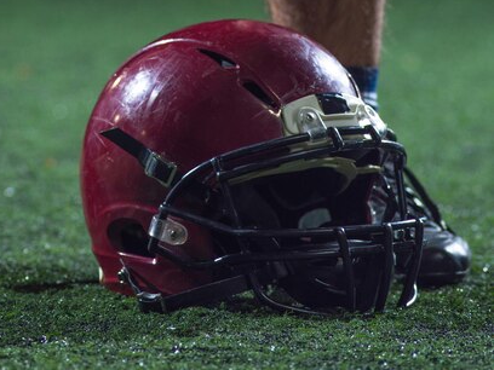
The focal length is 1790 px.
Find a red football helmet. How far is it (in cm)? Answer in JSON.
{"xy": [243, 175], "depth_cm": 146.9}
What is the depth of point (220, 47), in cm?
153.5
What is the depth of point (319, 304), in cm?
151.7
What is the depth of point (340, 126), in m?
1.473
